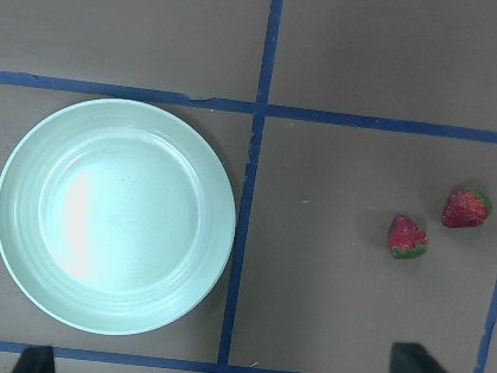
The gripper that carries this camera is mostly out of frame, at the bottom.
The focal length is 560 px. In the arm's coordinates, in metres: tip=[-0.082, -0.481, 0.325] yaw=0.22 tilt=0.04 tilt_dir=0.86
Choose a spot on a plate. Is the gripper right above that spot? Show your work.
Plate: pixel (115, 206)
Spot straight below the gripper: (190, 200)
Error right in the picture ~ -0.063 m
Error up in the picture ~ -0.003 m
Picture right, in the arm's axes = (cos(yaw), sin(yaw)) = (cos(0.22), sin(0.22)) = (0.976, 0.218)
Picture up, in the arm's axes = (-sin(yaw), cos(yaw)) = (-0.218, 0.976)
Move = error right * picture right + error up * picture up = -0.063 * (0.976, 0.218) + (-0.003) * (-0.218, 0.976) = (-0.061, -0.017) m
Goal = tip + move = (-0.082, -0.481) + (-0.061, -0.017) = (-0.143, -0.498) m
Length of the move = sqrt((-0.061)**2 + (-0.017)**2) = 0.063 m
Lined up (within 0.02 m)? 0.063 >= 0.02, so no
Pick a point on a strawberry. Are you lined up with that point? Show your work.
Strawberry: pixel (407, 238)
Spot straight below the gripper: (190, 200)
Error right in the picture ~ 0.179 m
Error up in the picture ~ -0.032 m
Picture right, in the arm's axes = (cos(yaw), sin(yaw)) = (cos(0.22), sin(0.22)) = (0.976, 0.218)
Picture up, in the arm's axes = (-sin(yaw), cos(yaw)) = (-0.218, 0.976)
Move = error right * picture right + error up * picture up = 0.179 * (0.976, 0.218) + (-0.032) * (-0.218, 0.976) = (0.182, 0.008) m
Goal = tip + move = (-0.082, -0.481) + (0.182, 0.008) = (0.100, -0.473) m
Length of the move = sqrt(0.182**2 + 0.008**2) = 0.182 m
Lined up (within 0.02 m)? 0.182 >= 0.02, so no
